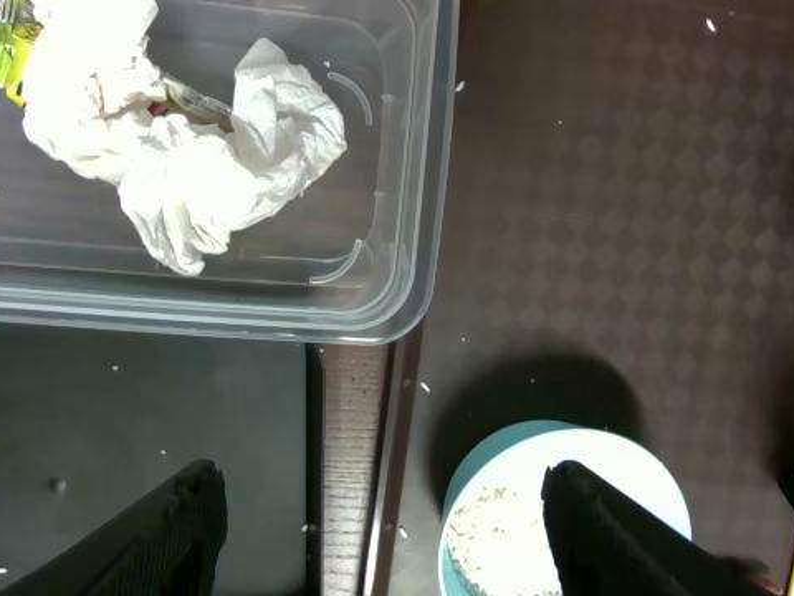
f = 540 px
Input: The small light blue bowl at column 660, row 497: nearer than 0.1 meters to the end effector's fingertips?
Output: No.
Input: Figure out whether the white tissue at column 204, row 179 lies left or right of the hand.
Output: Left.
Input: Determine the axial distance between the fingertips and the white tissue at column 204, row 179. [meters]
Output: About 0.125 meters.
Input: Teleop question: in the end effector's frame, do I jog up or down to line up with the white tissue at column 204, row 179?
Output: Up.
